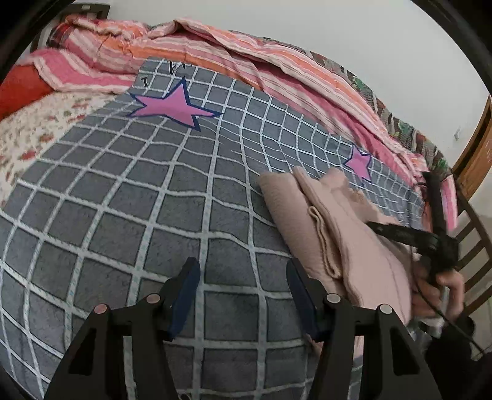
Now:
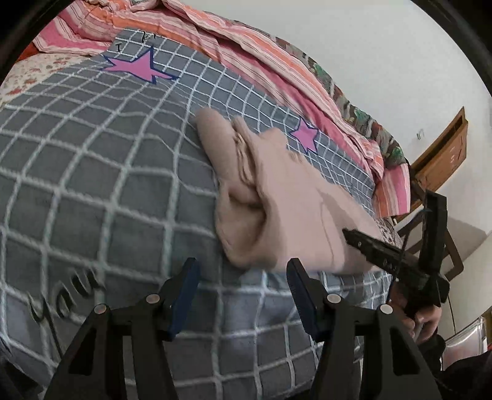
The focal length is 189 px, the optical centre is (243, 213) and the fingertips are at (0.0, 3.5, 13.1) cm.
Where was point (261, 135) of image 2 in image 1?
[322, 180]
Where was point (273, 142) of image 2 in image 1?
[334, 186]
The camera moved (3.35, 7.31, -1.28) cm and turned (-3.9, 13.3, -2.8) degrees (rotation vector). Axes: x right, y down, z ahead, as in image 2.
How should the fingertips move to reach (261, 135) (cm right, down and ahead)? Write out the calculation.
Same point in image 1: (322, 180)
Lens distortion: too large to triangulate
Estimated depth ≈ 32.0 cm
Right of the camera ≈ 3.2 cm
Down from the camera ≈ -14.2 cm
From the fingertips = (right, down, depth) - fingertips = (3.2, -14.2, 32.0) - (0.0, 3.5, 13.1) = (3.2, -17.7, 18.9) cm
Between the fingers? no
